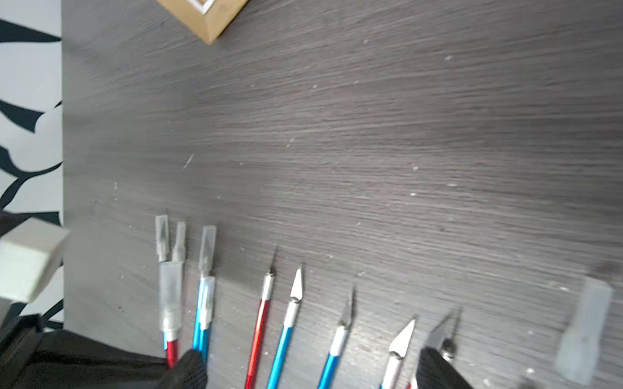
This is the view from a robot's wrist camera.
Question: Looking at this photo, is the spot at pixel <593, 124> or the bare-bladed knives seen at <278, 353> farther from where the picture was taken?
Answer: The bare-bladed knives seen at <278, 353>

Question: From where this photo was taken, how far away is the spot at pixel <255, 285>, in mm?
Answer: 266 millimetres

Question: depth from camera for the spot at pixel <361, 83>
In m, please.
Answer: 0.195 metres

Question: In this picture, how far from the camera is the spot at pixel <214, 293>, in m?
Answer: 0.299 metres

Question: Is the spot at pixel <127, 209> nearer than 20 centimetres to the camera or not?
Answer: No

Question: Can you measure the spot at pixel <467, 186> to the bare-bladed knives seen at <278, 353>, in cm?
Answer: 18.2 centimetres

